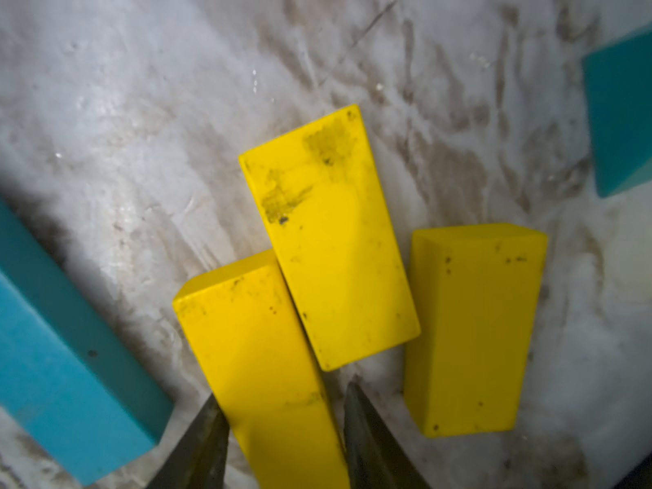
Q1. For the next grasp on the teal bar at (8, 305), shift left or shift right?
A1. left

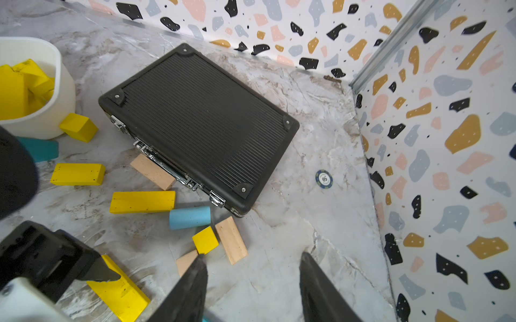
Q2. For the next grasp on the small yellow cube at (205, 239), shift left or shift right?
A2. left

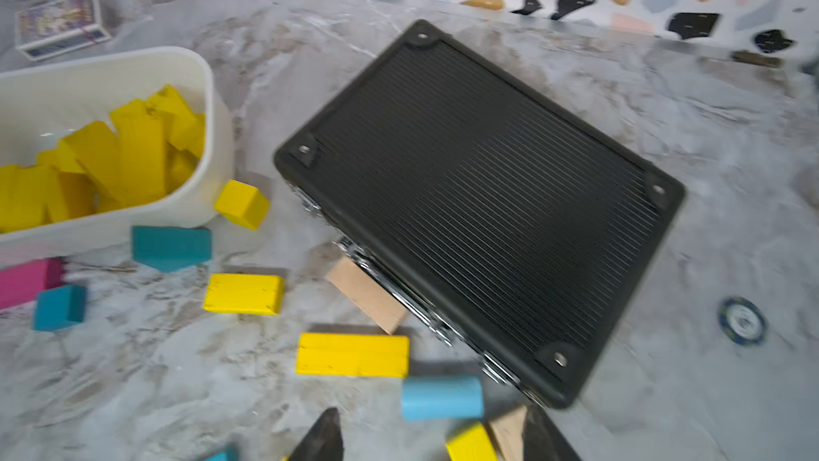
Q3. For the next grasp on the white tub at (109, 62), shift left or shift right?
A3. left

